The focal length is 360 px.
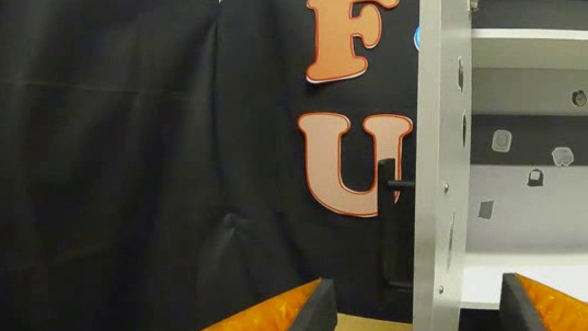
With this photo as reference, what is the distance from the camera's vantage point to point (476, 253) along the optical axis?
61.5cm

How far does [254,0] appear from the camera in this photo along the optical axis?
1.038m

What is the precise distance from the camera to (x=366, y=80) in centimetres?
86.5

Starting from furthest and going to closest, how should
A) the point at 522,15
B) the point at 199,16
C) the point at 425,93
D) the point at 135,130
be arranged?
the point at 199,16 > the point at 135,130 > the point at 522,15 > the point at 425,93

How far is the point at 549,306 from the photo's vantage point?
3.74 inches

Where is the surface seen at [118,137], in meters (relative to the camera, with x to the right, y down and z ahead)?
(-0.440, -0.059, 0.786)

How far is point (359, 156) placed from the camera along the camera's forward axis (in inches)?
34.81

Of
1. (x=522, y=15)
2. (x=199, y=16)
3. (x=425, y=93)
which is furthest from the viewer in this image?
(x=199, y=16)

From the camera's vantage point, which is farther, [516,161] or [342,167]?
[342,167]

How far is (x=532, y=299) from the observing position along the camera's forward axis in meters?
0.104

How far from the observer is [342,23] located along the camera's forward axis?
2.940 ft

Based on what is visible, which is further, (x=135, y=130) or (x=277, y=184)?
(x=277, y=184)

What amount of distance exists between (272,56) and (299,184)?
44.0 cm

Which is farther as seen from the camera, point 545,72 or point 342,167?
point 342,167

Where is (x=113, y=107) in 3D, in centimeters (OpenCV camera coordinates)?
(-45.6, -13.4, 77.1)

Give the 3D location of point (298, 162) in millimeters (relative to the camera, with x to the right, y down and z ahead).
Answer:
(12, -8, 987)

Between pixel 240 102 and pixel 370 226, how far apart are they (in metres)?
0.556

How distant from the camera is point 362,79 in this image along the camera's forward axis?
86.9 cm

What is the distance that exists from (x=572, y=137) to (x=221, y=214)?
0.934 metres

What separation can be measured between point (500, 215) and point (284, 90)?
2.286 feet

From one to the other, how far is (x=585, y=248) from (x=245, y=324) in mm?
744

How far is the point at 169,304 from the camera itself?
84.8cm

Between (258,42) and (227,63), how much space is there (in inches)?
4.99
